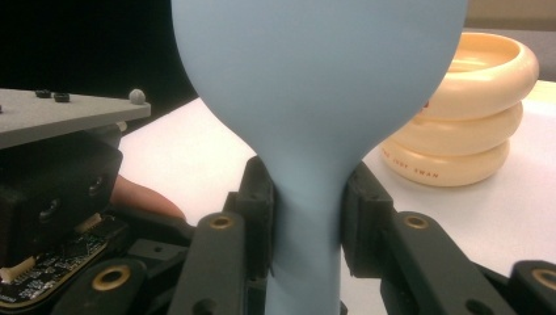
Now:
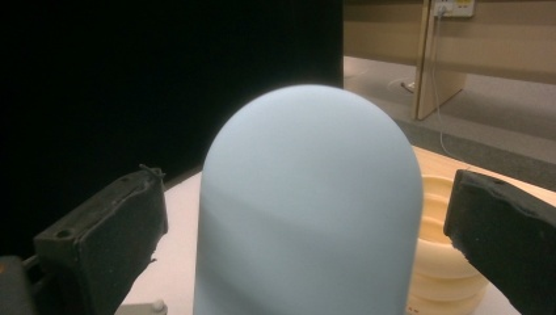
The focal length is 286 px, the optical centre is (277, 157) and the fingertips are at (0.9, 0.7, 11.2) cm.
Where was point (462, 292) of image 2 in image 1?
[489, 138]
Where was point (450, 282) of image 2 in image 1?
[477, 125]
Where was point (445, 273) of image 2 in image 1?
[472, 110]
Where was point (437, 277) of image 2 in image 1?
[458, 119]
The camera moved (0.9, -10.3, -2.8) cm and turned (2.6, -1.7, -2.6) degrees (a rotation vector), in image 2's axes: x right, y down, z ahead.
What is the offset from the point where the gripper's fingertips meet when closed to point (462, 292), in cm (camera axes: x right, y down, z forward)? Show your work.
Match in image 1: (489, 138)
Lens distortion: small
Corrected for the turn = (489, 138) rotated by (-2.6, 1.7, 2.6) degrees = (503, 161)
Shift in y = 161 - 292 = -131 px
Pixels from centre = 161 - 157 = 4 px
Depth = (focal length · move down - pixels from centre · move ahead) / shift = (286 · (-10.3) - 4 · (-2.8)) / (-131) = (-2945.8 - (-11.2)) / (-131) = -2934.6 / (-131) = 22.4 cm
Right of the camera ≈ 14.6 cm
Down from the camera ≈ 10.7 cm
Offset = (right, down, depth) - fingertips = (14.6, 10.7, 22.4) - (0.9, 0.7, 11.2) = (13.7, 10.0, 11.2) cm
Between the fingers? no
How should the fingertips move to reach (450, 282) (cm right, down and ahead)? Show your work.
Match in image 1: (477, 125)
Lens distortion: small
Corrected for the turn = (477, 125) rotated by (-2.6, 1.7, 2.6) degrees = (490, 147)
Shift in y = 147 - 282 = -135 px
Pixels from centre = 147 - 157 = -10 px
Depth = (focal length · move down - pixels from centre · move ahead) / shift = (286 · (-10.3) - (-10) · (-2.8)) / (-135) = (-2945.8 - 28) / (-135) = -2973.8 / (-135) = 22.0 cm
Right of the camera ≈ 13.4 cm
Down from the camera ≈ 9.8 cm
Offset = (right, down, depth) - fingertips = (13.4, 9.8, 22.0) - (0.9, 0.7, 11.2) = (12.5, 9.1, 10.8) cm
Between the fingers? no
